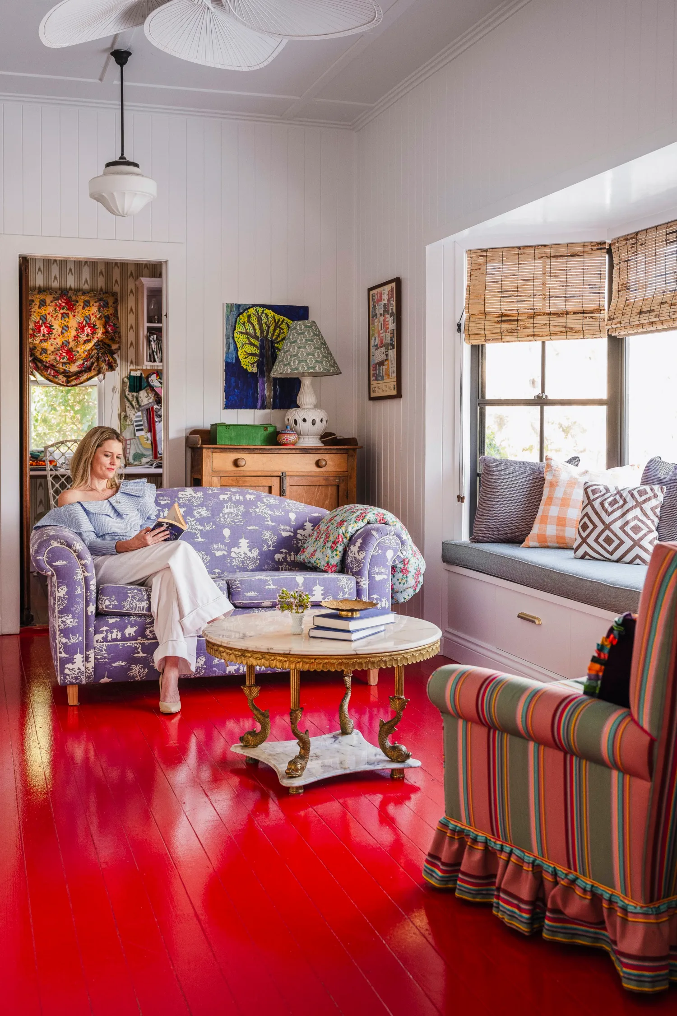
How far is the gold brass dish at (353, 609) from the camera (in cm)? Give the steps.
Edge pixels: (322, 605), (377, 605)
True span ≈ 18.6 cm
Span in pixels = 377 − 322 = 55 px
Focal length ≈ 930 px
Distance = focal length × true span ÷ span in pixels = 930 × 18.6 ÷ 55 = 314.5 cm
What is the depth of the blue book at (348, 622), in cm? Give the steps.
Edge pixels: (312, 622), (394, 617)
True span ≈ 26.7 cm
Span in pixels = √((394 − 312)² + (622 − 617)²) = 82 px
Distance = focal length × true span ÷ span in pixels = 930 × 26.7 ÷ 82 = 302.8 cm
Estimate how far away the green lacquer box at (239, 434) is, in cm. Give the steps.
Edge pixels: (210, 434), (276, 434)
True span ≈ 38.8 cm
Span in pixels = 276 − 210 = 66 px
Distance = focal length × true span ÷ span in pixels = 930 × 38.8 ÷ 66 = 546.7 cm
